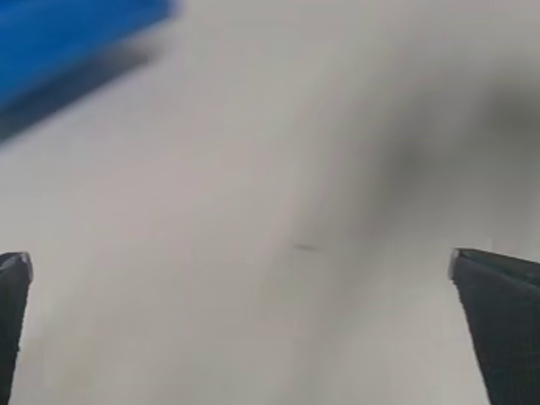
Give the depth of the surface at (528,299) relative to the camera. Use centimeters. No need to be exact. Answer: 9 cm
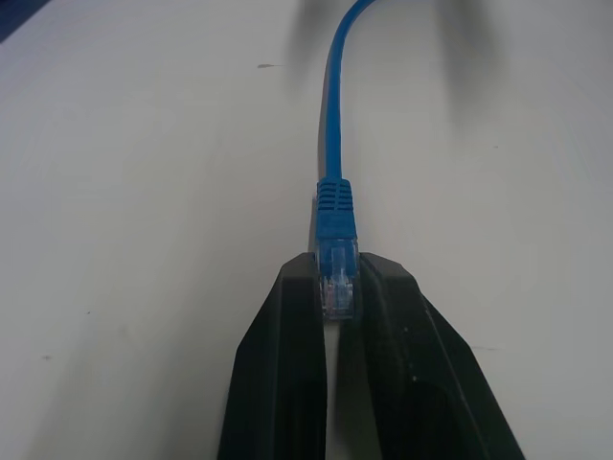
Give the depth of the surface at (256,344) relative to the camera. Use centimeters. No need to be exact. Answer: 7 cm
